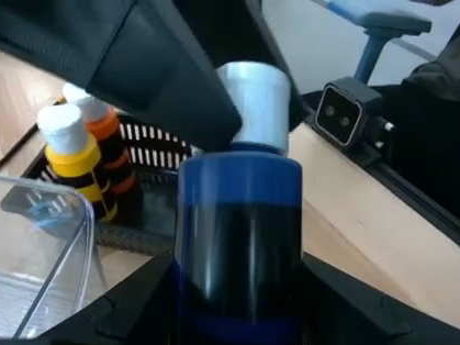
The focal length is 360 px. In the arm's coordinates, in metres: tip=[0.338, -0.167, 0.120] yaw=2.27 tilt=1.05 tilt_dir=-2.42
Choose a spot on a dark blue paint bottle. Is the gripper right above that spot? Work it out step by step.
Dark blue paint bottle: pixel (237, 253)
Where the gripper would land: (233, 263)
Offset right in the picture ≈ 0.000 m
Offset up in the picture ≈ -0.013 m, after correcting for the viewing angle (in raw pixels, the point is above the landing spot)
Picture right, in the arm's axes = (cos(yaw), sin(yaw)) = (cos(2.27), sin(2.27)) = (-0.644, 0.765)
Picture up, in the arm's axes = (-sin(yaw), cos(yaw)) = (-0.765, -0.644)
Move = offset right * picture right + offset up * picture up = 0.000 * (-0.644, 0.765) + (-0.013) * (-0.765, -0.644) = (0.010, 0.008) m
Target = tip + move = (0.338, -0.167) + (0.010, 0.008) = (0.348, -0.159) m
Distance to move = sqrt(0.010^2 + 0.008^2) = 0.013 m
Lined up (within 0.02 m)? 0.013 < 0.02, so yes
